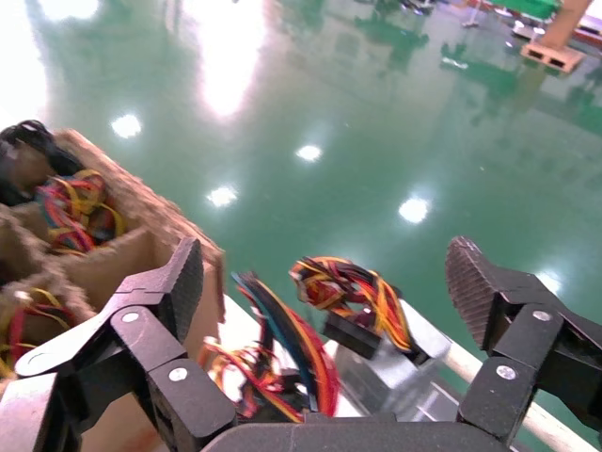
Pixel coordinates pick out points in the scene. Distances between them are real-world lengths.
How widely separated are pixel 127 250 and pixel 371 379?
24.7 centimetres

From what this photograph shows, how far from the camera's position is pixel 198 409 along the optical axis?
0.245ft

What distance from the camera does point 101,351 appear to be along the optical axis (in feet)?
0.313

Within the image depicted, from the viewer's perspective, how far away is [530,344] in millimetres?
92

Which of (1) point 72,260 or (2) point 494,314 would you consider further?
(1) point 72,260

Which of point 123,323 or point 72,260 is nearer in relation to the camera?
point 123,323

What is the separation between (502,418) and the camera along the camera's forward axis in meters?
0.071

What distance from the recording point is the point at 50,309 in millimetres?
316

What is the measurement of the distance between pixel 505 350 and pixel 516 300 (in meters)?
0.029

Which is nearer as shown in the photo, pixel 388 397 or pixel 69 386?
pixel 69 386

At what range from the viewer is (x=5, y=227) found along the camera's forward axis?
36.1 centimetres

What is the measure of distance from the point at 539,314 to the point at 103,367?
0.349 ft

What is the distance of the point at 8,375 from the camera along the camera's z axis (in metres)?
0.281

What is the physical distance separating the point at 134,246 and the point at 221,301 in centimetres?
9.7

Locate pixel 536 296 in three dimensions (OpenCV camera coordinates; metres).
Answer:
(0.066, 0.020, 0.115)

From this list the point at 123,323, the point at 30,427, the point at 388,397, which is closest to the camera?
the point at 30,427

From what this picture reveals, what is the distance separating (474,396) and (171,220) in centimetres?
34.2

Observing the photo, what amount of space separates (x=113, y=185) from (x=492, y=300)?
39.0cm

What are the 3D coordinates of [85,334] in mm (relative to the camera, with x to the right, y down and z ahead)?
(-52, 26, 97)

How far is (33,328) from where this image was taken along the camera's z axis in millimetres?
323

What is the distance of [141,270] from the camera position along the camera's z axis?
1.325ft

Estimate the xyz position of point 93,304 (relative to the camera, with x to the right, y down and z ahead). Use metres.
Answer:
(-0.195, 0.074, 0.380)

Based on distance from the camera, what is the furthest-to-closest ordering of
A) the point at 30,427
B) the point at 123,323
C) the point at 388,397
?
the point at 388,397
the point at 123,323
the point at 30,427
